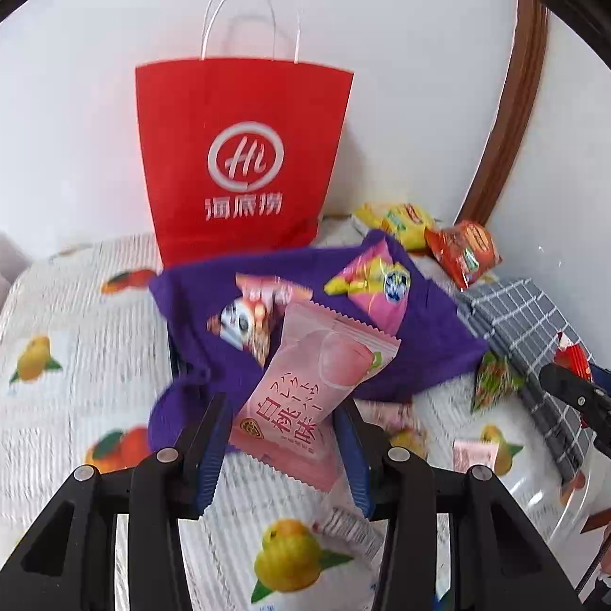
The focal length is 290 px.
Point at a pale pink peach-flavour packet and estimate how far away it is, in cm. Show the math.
Pixel: (315, 375)
Edge pixels: (277, 470), (347, 316)
Size in pixels = √((347 − 277)² + (470 − 316)²) = 169 px
Physical size ≈ 7.3 cm
Depth = focal length × physical size / size in pixels = 290 × 7.3 / 169 = 12.5 cm
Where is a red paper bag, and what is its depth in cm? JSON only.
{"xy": [239, 155], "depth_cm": 27.0}
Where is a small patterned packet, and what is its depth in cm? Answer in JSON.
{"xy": [249, 319], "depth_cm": 26.2}
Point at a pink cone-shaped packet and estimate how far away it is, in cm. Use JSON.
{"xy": [376, 291], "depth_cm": 32.0}
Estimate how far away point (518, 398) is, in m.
0.280
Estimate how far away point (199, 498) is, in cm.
6.4
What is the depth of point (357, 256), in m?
0.383
